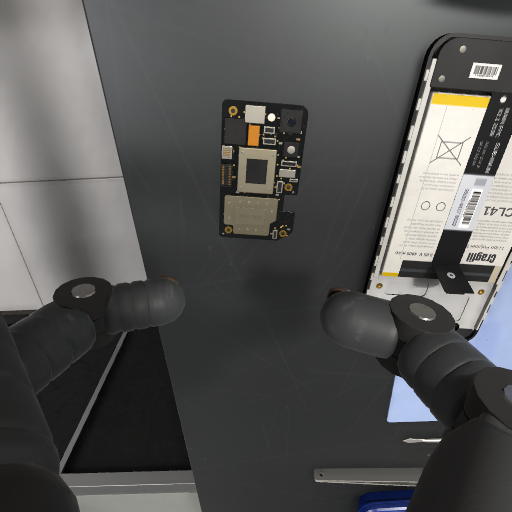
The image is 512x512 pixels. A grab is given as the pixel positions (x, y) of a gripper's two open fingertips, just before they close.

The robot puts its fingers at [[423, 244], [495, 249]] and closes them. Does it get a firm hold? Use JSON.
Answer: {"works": false, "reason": "misses"}

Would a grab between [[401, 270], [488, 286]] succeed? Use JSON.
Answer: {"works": true}

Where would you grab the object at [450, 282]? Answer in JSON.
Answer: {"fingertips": [[435, 298], [458, 251]]}

